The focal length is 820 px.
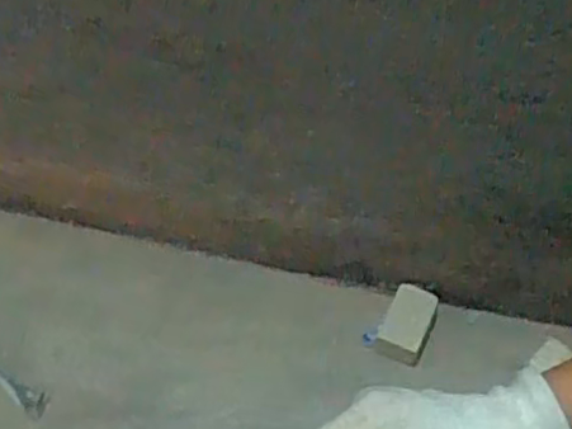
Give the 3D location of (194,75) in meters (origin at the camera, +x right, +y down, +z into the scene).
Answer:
(-0.068, -0.105, 0.633)

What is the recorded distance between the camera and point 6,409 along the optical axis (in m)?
0.813

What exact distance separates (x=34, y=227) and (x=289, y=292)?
291 mm

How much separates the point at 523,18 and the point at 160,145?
0.363m

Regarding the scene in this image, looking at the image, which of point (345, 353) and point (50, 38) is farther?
point (345, 353)

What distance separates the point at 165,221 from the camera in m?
0.839

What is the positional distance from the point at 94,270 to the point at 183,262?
0.090 metres

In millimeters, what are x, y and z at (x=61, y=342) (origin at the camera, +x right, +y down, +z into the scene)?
(-218, 125, 854)

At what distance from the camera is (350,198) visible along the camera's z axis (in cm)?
71.4

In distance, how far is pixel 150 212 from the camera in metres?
0.834

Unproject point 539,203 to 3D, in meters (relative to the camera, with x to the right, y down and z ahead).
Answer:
(0.206, -0.009, 0.645)

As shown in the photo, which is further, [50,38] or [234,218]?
[234,218]

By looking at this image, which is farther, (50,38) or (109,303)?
(109,303)

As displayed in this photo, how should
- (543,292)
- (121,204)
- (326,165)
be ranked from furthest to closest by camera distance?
(121,204) → (543,292) → (326,165)

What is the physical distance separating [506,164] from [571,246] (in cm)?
12.1

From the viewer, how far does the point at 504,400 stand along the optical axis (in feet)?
1.309

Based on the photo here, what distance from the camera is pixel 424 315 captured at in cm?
80.2

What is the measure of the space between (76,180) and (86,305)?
13.1 cm

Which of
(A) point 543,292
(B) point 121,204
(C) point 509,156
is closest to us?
(C) point 509,156

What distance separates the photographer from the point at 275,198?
747 mm

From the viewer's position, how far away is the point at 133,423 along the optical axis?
0.800m

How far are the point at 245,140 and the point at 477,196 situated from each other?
0.646 feet

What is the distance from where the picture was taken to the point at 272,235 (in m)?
0.801
